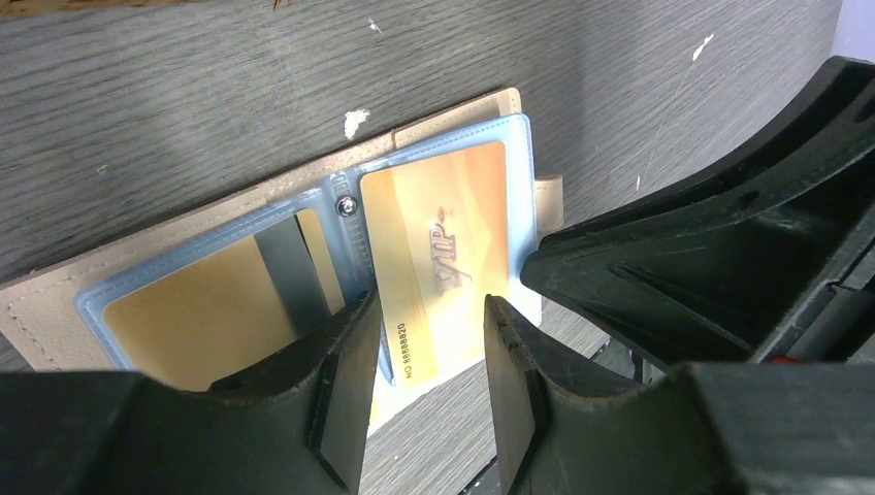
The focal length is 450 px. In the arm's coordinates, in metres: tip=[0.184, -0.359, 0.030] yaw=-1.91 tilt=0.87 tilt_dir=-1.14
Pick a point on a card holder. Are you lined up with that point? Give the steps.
Card holder: pixel (274, 231)
Where the gripper would land, going straight down: (412, 295)
Error right in the picture ≈ -0.044 m
Error up in the picture ≈ 0.030 m
Picture right, in the arm's axes = (cos(yaw), sin(yaw)) = (cos(-1.91), sin(-1.91)) = (-0.333, -0.943)
Picture up, in the arm's axes = (-sin(yaw), cos(yaw)) = (0.943, -0.333)
Move = error right × picture right + error up × picture up = -0.044 × (-0.333, -0.943) + 0.030 × (0.943, -0.333) = (0.043, 0.032) m
Goal = tip + move = (0.184, -0.359) + (0.043, 0.032) = (0.227, -0.327) m
Distance to move = √(0.043² + 0.032²) = 0.054 m
Lined up (within 0.02 m)? 0.054 ≥ 0.02, so no
